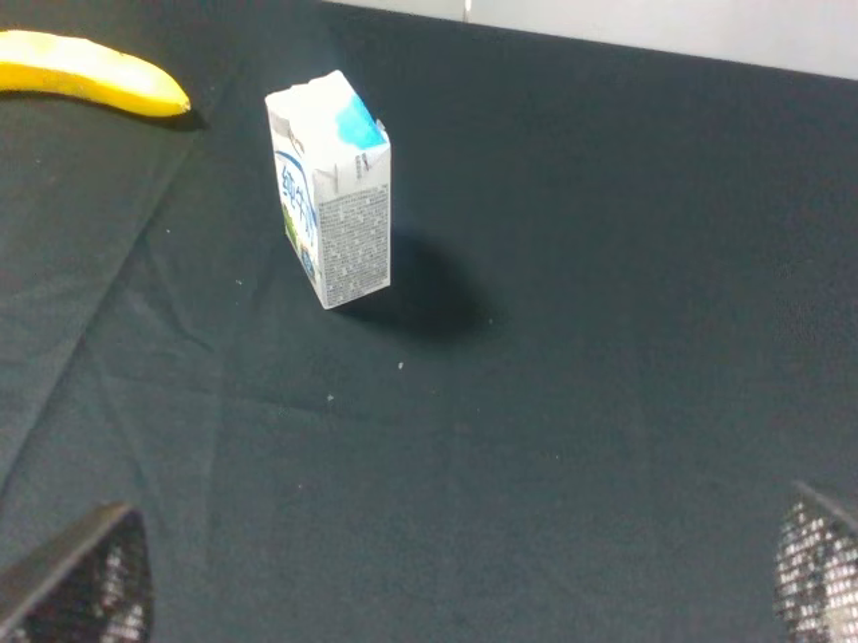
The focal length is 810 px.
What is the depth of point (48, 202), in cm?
49.9
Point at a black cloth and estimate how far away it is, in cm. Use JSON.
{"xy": [617, 403], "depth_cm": 44.3}
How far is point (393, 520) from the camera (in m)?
0.396
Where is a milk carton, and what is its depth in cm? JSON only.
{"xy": [329, 188], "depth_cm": 38.7}
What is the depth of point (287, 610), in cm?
36.8
